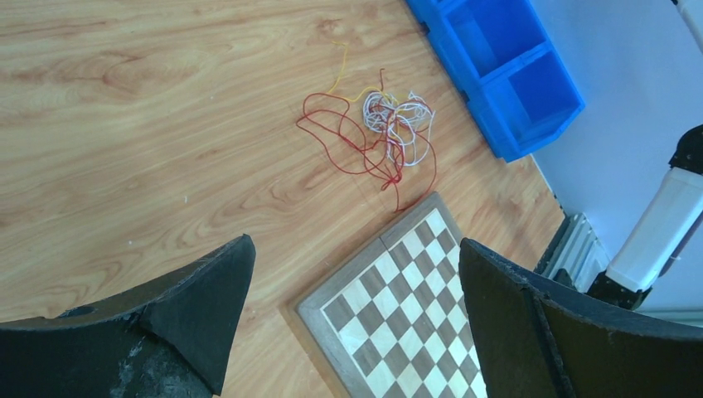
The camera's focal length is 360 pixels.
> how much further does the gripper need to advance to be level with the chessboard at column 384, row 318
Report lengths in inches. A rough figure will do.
3 inches
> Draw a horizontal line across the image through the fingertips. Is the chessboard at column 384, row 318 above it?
no
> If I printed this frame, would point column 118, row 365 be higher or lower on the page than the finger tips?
lower
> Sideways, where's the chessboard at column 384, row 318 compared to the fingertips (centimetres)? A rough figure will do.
3 centimetres to the right
